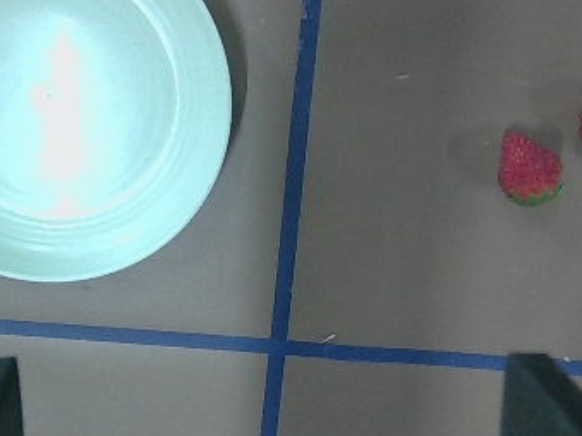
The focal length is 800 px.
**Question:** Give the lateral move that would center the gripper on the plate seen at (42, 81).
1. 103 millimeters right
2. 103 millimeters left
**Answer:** 2

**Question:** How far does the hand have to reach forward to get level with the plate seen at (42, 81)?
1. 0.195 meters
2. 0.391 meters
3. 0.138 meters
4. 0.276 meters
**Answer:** 4

